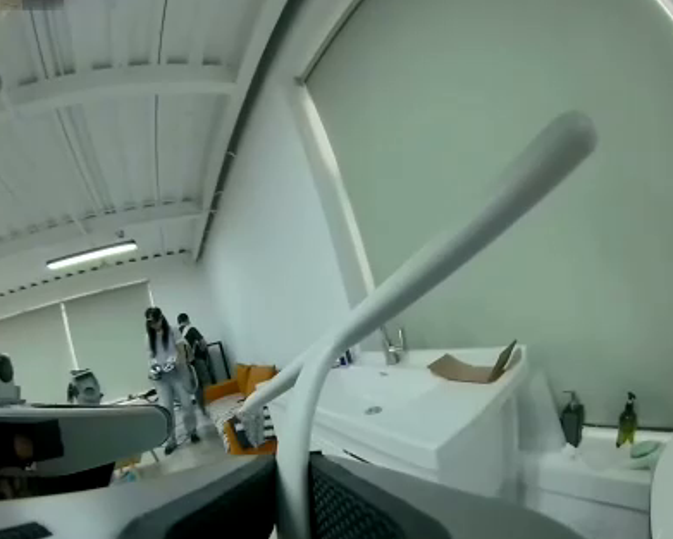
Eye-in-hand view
(1) closer to camera: point x=243, y=226 or point x=395, y=439?
Solution: Point x=395, y=439
(2) Q: distance between point x=243, y=226 and point x=195, y=150?
Solution: 0.94 m
(3) Which lies at the greater depth: point x=493, y=162 or point x=160, y=293?
Solution: Point x=160, y=293
(4) Point x=198, y=152 is how far from the camera?
Solution: 2.34 m
(5) Of point x=327, y=231 and point x=195, y=150, which has the smaller depth?
Solution: Point x=327, y=231
